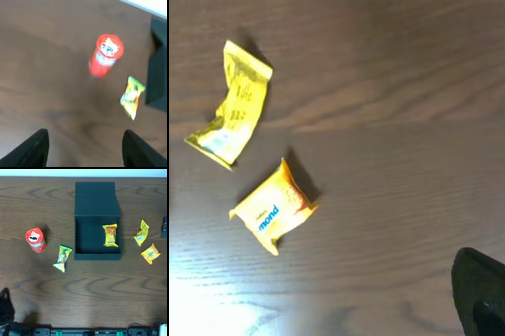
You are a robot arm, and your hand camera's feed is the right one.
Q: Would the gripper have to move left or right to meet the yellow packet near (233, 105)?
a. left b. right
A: a. left
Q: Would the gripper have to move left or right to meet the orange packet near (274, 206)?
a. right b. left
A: b. left
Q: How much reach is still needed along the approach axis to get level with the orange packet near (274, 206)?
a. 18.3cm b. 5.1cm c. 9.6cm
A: a. 18.3cm
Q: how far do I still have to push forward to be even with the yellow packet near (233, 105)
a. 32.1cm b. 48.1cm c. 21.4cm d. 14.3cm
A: c. 21.4cm
